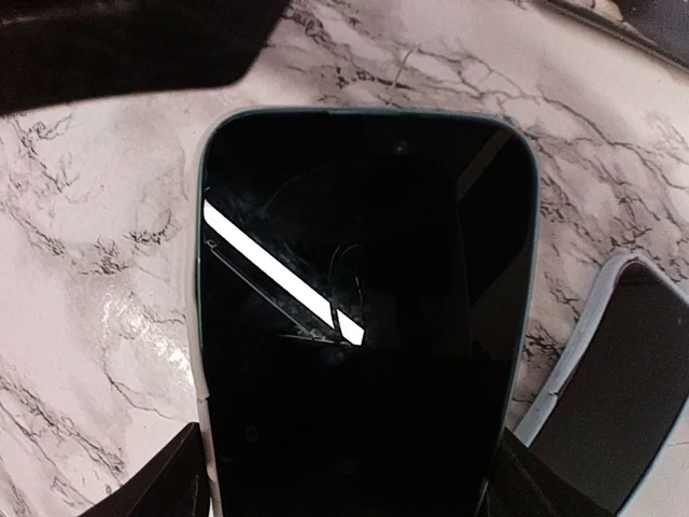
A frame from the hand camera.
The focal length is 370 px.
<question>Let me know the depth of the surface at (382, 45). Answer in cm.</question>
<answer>12.4 cm</answer>
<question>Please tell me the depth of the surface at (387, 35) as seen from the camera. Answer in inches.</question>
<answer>4.9 in</answer>
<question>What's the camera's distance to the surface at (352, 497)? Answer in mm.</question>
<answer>81 mm</answer>
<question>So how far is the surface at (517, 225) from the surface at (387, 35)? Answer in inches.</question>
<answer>3.8 in</answer>
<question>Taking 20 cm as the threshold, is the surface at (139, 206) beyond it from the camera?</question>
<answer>no</answer>
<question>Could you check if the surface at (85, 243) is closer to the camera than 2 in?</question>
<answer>no</answer>
